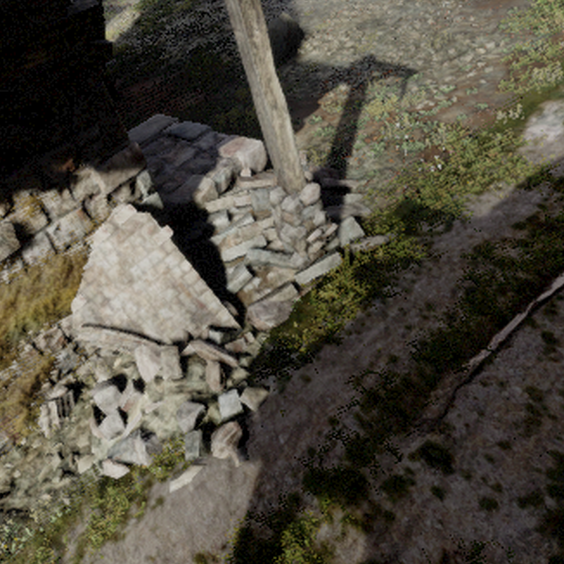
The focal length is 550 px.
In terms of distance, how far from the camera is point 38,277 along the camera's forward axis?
271 inches

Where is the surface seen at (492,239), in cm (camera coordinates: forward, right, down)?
(734, 268, -58)

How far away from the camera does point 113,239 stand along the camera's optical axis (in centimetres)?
727

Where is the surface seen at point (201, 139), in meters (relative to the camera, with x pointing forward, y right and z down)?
(10.02, -1.52, -2.68)

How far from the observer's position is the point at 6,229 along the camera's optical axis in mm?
6300

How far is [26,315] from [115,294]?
1.14 meters

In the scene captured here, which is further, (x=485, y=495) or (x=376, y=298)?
(x=376, y=298)

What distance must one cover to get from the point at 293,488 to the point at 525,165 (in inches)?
211

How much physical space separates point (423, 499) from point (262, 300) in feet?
11.0

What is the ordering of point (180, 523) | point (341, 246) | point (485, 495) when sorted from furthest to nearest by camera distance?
point (341, 246)
point (180, 523)
point (485, 495)

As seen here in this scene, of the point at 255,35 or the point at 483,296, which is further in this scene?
the point at 483,296

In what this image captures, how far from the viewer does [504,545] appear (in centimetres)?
496

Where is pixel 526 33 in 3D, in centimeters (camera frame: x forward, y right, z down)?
(1067, 464, -479)

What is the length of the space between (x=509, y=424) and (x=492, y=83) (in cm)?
668

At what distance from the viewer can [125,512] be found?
621 cm

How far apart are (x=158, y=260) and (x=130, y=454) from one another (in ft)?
8.06

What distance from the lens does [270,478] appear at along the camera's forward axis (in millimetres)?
5990

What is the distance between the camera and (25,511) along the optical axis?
682 centimetres

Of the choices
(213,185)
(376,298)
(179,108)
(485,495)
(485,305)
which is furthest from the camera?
(179,108)

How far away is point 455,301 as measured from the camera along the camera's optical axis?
6857mm

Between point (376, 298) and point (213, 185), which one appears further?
point (213, 185)

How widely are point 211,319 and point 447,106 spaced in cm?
576

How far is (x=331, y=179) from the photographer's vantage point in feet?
29.9
